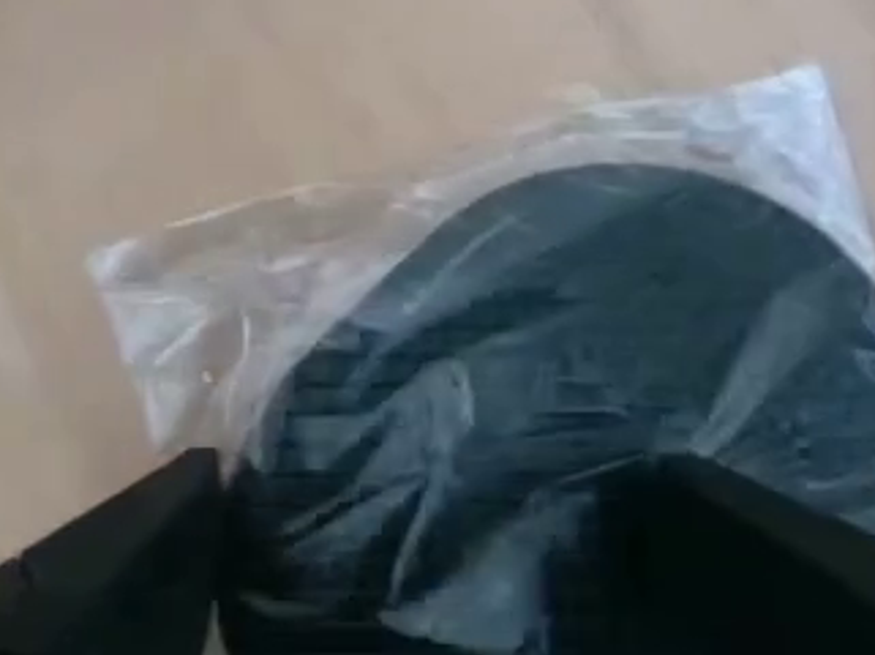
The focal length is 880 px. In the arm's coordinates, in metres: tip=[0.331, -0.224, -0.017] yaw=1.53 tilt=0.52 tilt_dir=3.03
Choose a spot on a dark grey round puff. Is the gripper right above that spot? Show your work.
Dark grey round puff: pixel (625, 317)
Going straight down, the gripper lands at: (429, 481)
Offset right in the image ~ 0.019 m
Offset up in the image ~ 0.018 m
Image right, in the arm's axes = (cos(yaw), sin(yaw)) = (cos(1.53), sin(1.53)) = (0.041, 0.999)
Image up, in the arm's axes = (-sin(yaw), cos(yaw)) = (-0.999, 0.041)
Move = offset right * image right + offset up * image up = 0.019 * (0.041, 0.999) + 0.018 * (-0.999, 0.041) = (-0.017, 0.020) m
Goal = tip + move = (0.331, -0.224) + (-0.017, 0.020) = (0.314, -0.204) m
Length of the move = sqrt((-0.017)**2 + 0.020**2) = 0.026 m
Lined up (within 0.02 m)? 0.026 >= 0.02, so no
